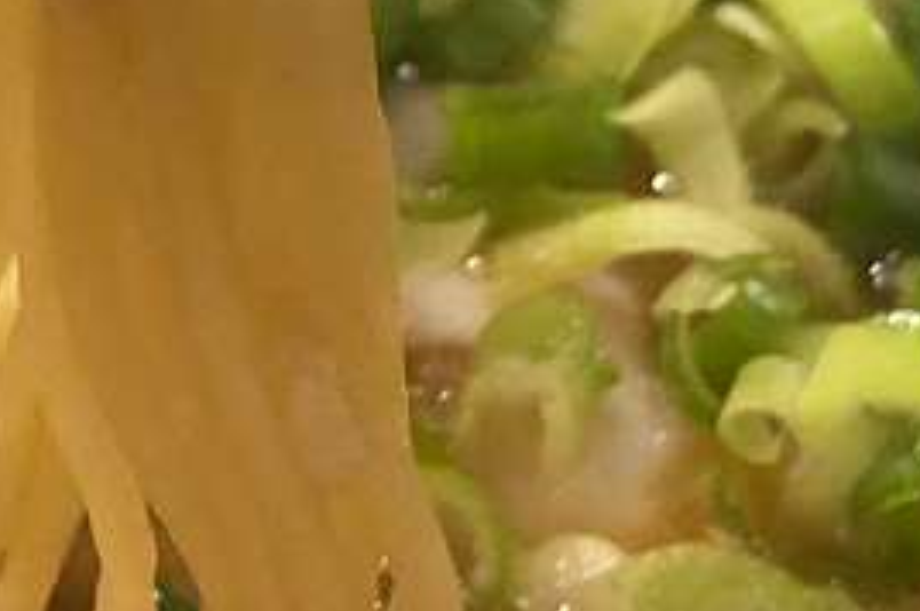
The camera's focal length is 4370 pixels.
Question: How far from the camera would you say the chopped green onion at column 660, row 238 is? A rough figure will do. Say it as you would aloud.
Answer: two hundred seventy millimetres

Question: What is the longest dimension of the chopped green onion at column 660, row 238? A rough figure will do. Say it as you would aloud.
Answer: twenty-one millimetres

